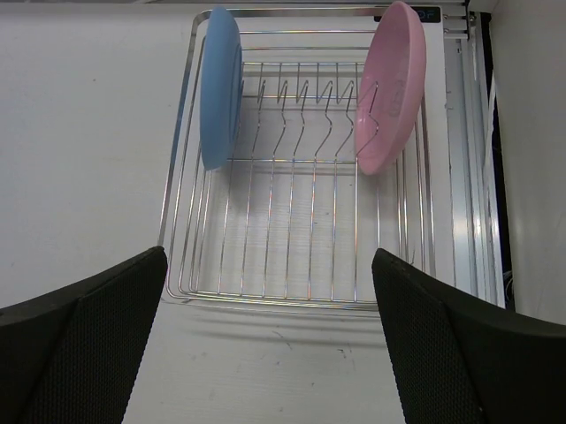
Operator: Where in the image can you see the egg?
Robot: can't see any egg
Operator: does the light blue plate sit closer to the lens than the spot at (66, 299) does
Answer yes or no.
Robot: no
Operator: Locate the pink plate and estimate the distance from the camera (metres).
Robot: (392, 87), 0.439 metres
Operator: Quick check: how far is the spot at (367, 229) from the spot at (169, 50)?
Robot: 0.455 metres
